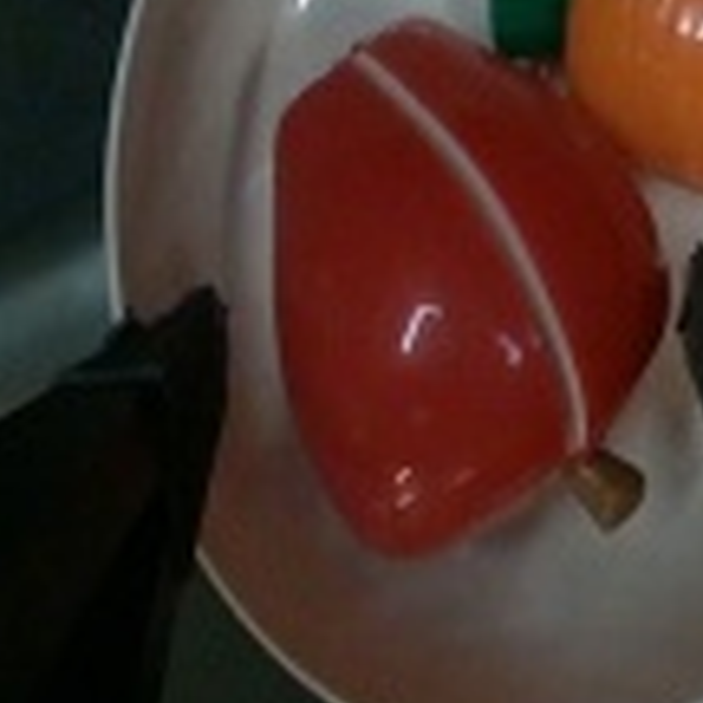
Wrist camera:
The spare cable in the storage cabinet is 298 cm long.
(1) Can you estimate how far the spot at (523, 29) is from the apple at (478, 302) in millimeters? Roughly is fine. Leave out the unit.
Solution: 41
(2) In this picture, how far from the camera is the spot at (458, 413) in millimeters? Roughly is fine. Leave out the unit.
Solution: 133
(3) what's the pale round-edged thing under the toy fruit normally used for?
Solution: It's normally used for holding or serving food.
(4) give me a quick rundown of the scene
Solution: A shiny red toy fruit with a short brown stem sits in a pale, round-edged dish. Part of an orange object and a bit of something green show at the top right. A black gripper finger reaches in from the left.
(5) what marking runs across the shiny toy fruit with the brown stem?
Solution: a pale curved line
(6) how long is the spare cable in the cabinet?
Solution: 298 cm
